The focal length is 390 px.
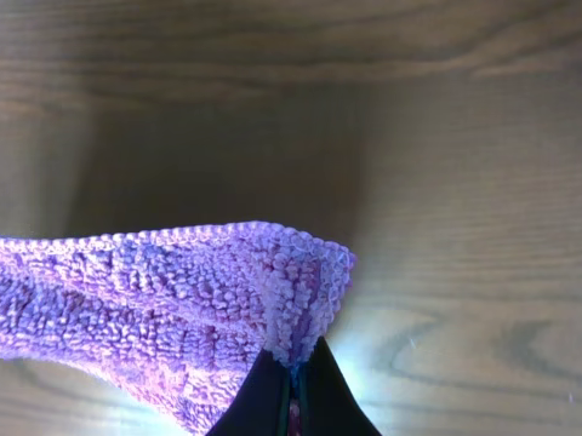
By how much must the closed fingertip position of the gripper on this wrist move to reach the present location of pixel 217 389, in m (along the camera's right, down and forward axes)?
(-0.025, 0.024, 0.038)

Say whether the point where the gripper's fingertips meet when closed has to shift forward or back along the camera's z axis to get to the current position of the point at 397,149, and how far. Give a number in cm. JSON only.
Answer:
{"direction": "forward", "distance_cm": 19.6}

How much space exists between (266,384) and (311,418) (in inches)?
0.56

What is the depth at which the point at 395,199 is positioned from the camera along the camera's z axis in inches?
11.58

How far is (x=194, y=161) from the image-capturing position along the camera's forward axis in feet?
1.03

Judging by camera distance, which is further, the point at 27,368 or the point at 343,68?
the point at 27,368

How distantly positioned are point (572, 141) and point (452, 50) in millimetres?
105

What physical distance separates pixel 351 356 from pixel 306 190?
13.5 centimetres

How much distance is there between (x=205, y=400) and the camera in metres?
0.13

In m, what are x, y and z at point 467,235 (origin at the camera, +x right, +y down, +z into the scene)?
(0.130, 0.013, 0.288)

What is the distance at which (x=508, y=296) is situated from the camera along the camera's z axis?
28.7cm

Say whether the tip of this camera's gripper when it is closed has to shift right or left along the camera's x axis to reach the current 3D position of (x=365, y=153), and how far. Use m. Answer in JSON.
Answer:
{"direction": "right", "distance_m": 0.056}

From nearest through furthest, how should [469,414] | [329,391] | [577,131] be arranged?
[329,391]
[577,131]
[469,414]

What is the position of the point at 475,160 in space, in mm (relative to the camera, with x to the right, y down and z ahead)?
(134, -42, 284)

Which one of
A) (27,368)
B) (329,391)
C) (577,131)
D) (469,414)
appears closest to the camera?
(329,391)

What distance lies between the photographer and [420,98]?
286mm

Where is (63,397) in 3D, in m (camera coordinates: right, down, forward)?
(-0.203, 0.161, 0.350)

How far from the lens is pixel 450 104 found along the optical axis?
283 mm

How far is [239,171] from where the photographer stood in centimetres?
31.0

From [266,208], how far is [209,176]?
0.174 feet

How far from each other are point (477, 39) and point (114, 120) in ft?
0.94

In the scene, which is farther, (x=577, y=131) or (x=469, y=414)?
(x=469, y=414)

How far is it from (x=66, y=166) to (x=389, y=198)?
27.0 centimetres

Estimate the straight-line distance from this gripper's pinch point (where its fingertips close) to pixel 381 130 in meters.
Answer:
0.23

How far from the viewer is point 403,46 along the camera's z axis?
0.28 metres

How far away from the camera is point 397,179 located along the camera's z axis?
0.961 ft

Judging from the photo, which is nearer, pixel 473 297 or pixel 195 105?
pixel 473 297
